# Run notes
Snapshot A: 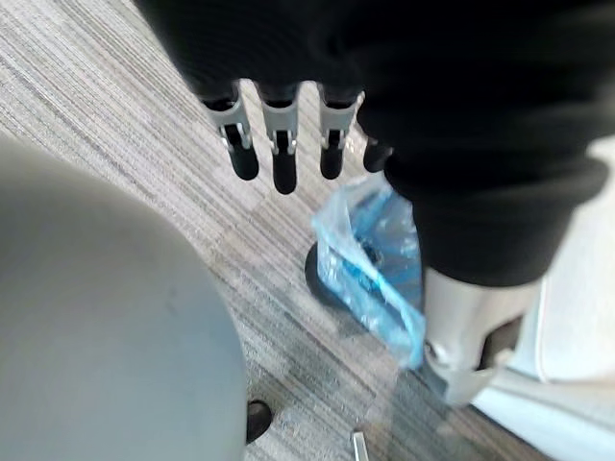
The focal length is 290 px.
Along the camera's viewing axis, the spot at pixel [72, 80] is 0.554 meters out.
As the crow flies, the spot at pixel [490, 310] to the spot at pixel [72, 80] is 0.775 meters.
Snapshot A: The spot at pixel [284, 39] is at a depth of 0.062 meters.
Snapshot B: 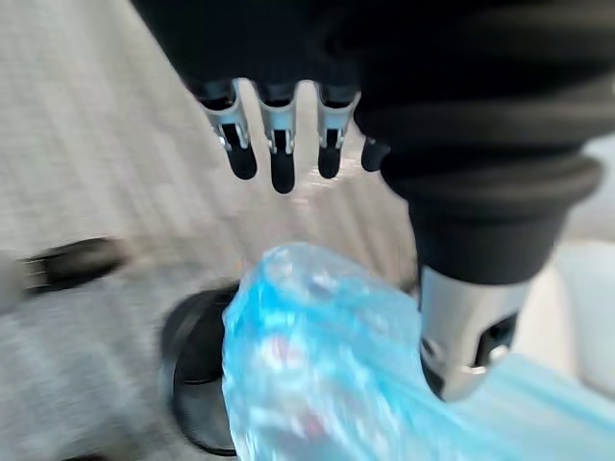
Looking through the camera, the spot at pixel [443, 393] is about 0.082 meters away.
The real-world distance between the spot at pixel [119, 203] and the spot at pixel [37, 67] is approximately 0.257 meters.
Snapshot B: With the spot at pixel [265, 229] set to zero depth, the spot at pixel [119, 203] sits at -0.173 meters.
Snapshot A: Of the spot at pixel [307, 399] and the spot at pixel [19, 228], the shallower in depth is the spot at pixel [19, 228].
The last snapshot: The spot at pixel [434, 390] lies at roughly 0.084 meters from the camera.
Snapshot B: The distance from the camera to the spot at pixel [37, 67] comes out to 0.477 meters.
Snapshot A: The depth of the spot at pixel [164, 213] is 0.549 meters.
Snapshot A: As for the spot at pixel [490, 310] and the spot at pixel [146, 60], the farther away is the spot at pixel [146, 60].
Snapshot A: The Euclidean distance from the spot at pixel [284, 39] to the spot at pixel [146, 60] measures 0.716 meters.
